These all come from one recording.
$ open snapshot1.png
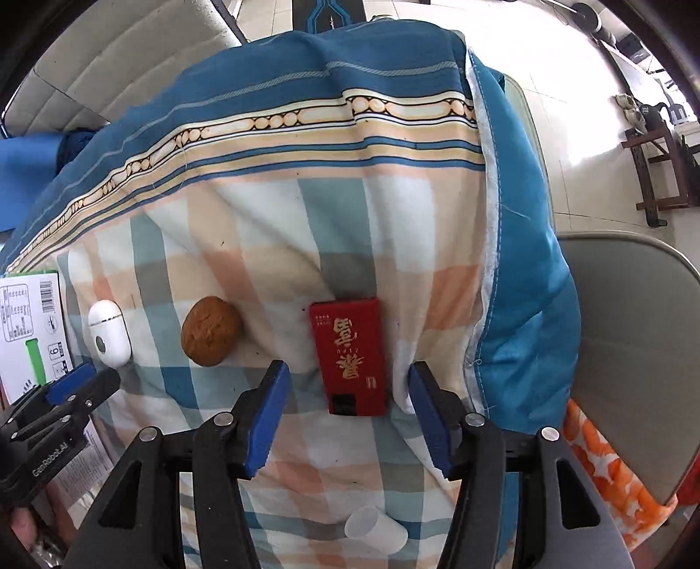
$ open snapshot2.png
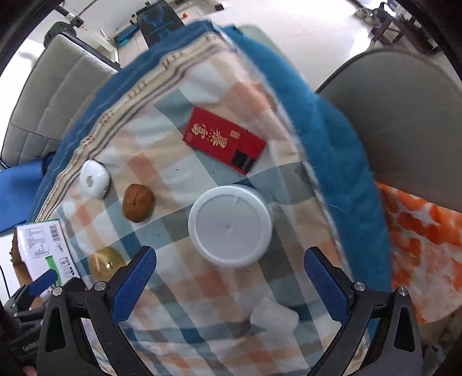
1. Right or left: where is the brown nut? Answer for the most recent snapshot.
left
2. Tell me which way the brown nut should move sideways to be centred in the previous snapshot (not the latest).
right
